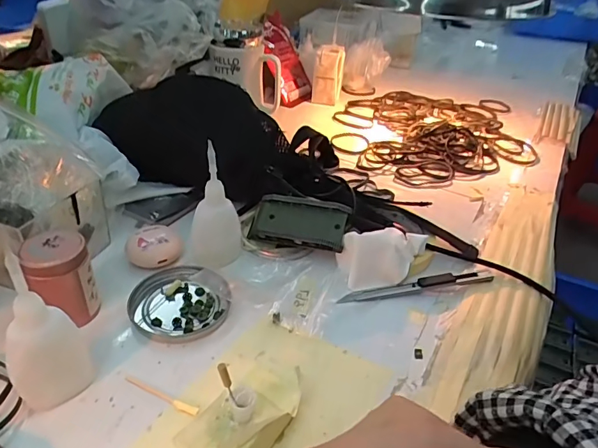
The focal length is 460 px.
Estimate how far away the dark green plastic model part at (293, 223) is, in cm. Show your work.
Endpoints: (253, 216), (346, 228)
True size ≈ 8.9 cm
Size in pixels = √((346 - 253)² + (228 - 216)²) = 94 px
Depth = focal length × true size / size in pixels = 460 × 8.9 / 94 = 43.6 cm
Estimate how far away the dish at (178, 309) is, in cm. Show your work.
Endpoints: (127, 303), (231, 303)
True size ≈ 8.5 cm
Size in pixels = 231 - 127 = 104 px
Depth = focal length × true size / size in pixels = 460 × 8.5 / 104 = 37.6 cm
